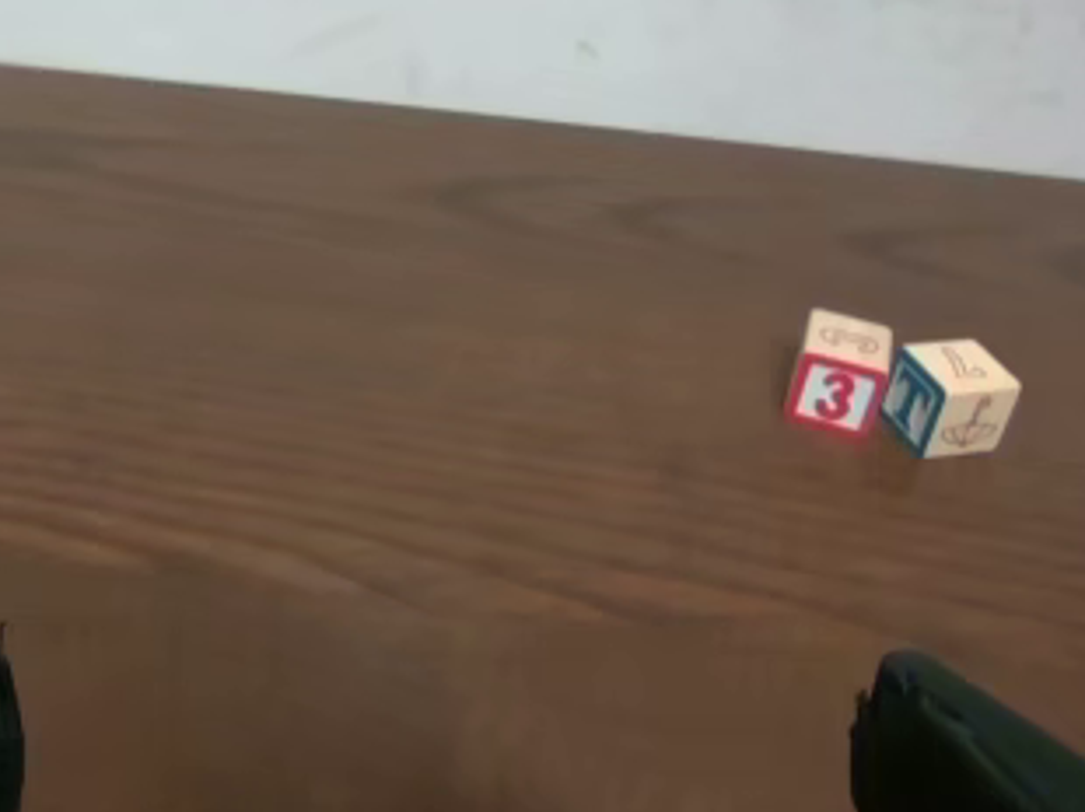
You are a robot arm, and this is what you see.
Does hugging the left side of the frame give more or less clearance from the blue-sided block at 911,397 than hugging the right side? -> More
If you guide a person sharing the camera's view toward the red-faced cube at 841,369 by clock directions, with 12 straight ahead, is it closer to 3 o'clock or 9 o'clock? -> 3 o'clock
